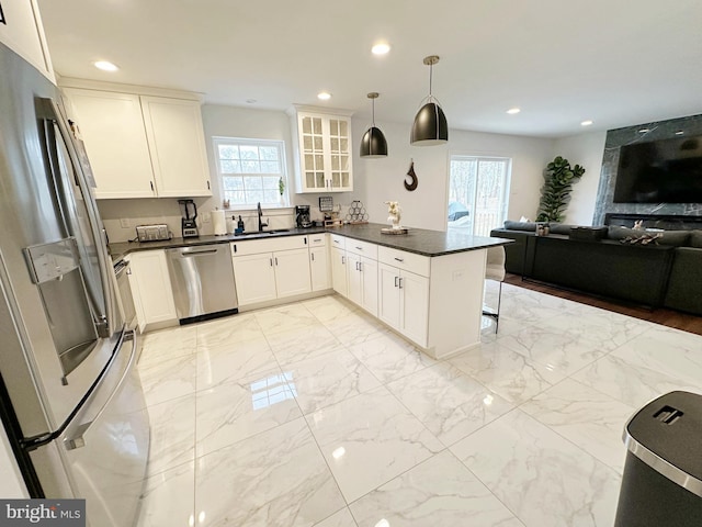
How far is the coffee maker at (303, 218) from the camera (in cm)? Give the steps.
Edges: (303, 205), (303, 228)
True size ≈ 33.9 cm
Apparent size = 228 − 205 = 23 px
Focal length ≈ 280 px
Distance from the camera = focal length × true size / apparent size = 280 × 33.9 / 23 = 412.7 cm
